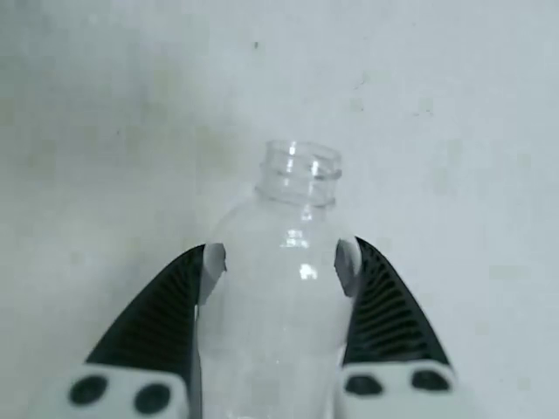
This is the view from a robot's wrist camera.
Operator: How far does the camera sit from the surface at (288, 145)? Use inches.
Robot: It's about 6.5 inches away.
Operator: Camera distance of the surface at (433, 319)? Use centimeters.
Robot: It's roughly 19.2 centimeters from the lens.
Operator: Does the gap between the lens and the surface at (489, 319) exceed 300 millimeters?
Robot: nope
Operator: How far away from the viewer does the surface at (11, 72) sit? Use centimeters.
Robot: I'd estimate 14.8 centimeters.
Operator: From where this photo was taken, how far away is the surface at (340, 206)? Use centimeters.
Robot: I'd estimate 17.5 centimeters.
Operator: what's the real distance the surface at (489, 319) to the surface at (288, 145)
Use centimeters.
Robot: It's about 13.2 centimeters.
